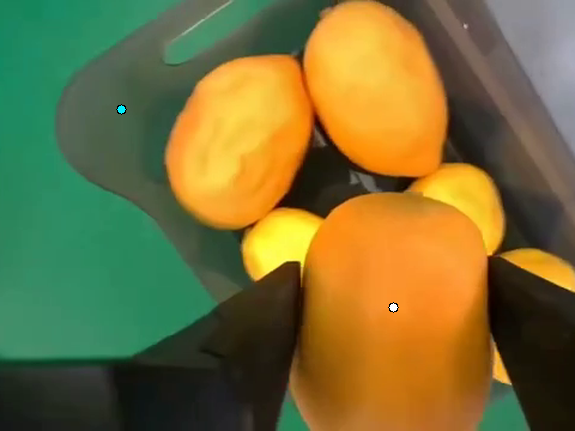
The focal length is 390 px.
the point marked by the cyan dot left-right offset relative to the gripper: Left 5.2 inches.
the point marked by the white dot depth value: 3.2 inches.
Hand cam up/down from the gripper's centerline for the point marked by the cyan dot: Up.
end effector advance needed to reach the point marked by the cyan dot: 4.7 inches.
